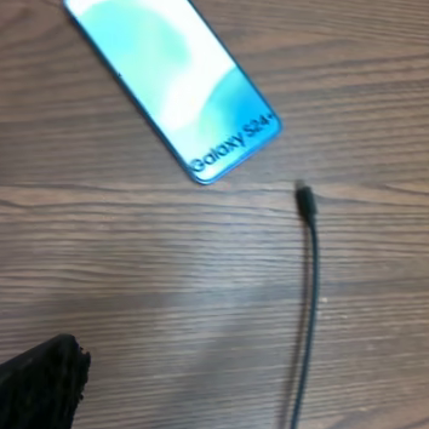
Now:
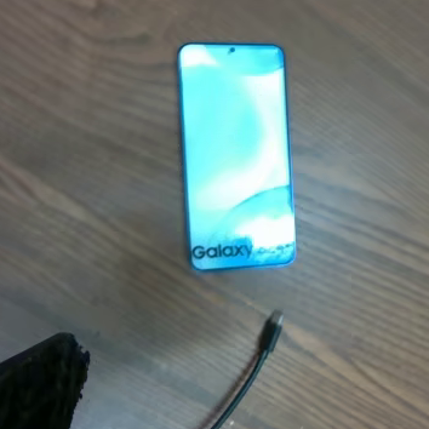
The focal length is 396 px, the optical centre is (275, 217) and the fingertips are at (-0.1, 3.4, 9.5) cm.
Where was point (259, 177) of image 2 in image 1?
[206, 73]
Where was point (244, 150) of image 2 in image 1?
[177, 58]
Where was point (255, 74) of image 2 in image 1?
out of view
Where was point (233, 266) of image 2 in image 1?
[234, 161]
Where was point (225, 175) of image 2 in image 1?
[175, 88]
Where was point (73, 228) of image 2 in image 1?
[71, 213]
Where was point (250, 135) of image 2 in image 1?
[175, 42]
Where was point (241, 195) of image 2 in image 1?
[202, 97]
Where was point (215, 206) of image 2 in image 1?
[185, 119]
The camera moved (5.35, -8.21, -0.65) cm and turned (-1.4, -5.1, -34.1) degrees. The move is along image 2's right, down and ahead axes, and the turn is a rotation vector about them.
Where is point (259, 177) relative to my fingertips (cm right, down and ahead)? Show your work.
Match in image 1: (206, 73)
Lens distortion: small
Without the rotation = (206, 73) rotated by (1.4, 5.1, 34.1) degrees = (335, 59)
Parallax in y = 59 - 177 = -118 px
Pixels from centre = 59 - 217 = -158 px
Depth = (focal length * move down - pixels from centre * move ahead) / parallax = (396 * (-8.21) - (-158) * (-0.65)) / (-118) = (-3251.16 - 102.7) / (-118) = -3353.86 / (-118) = 28.4 cm
Right of the camera = (x - centre x) * depth / focal length = (259 - 275) * 28.4 / 396 = -1.1 cm
Down from the camera = (y - centre y) * depth / focal length = (177 - 217) * 28.4 / 396 = -2.9 cm
Offset = (right, down, depth) - fingertips = (-1.1, -2.9, 28.4) - (-0.1, 3.4, 9.5) = (-1.0, -6.3, 18.9) cm
Between the fingers? no
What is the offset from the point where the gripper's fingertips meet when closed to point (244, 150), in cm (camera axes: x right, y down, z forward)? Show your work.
Match in image 1: (177, 58)
Lens distortion: small
Without the rotation = (177, 58) rotated by (1.4, 5.1, 34.1) degrees = (319, 31)
Parallax in y = 31 - 150 = -119 px
Pixels from centre = 31 - 217 = -186 px
Depth = (focal length * move down - pixels from centre * move ahead) / parallax = (396 * (-8.21) - (-186) * (-0.65)) / (-119) = (-3251.16 - 120.9) / (-119) = -3372.06 / (-119) = 28.3 cm
Right of the camera = (x - centre x) * depth / focal length = (244 - 275) * 28.3 / 396 = -2.2 cm
Down from the camera = (y - centre y) * depth / focal length = (150 - 217) * 28.3 / 396 = -4.8 cm
Offset = (right, down, depth) - fingertips = (-2.2, -4.8, 28.3) - (-0.1, 3.4, 9.5) = (-2.1, -8.2, 18.8) cm
Between the fingers? no
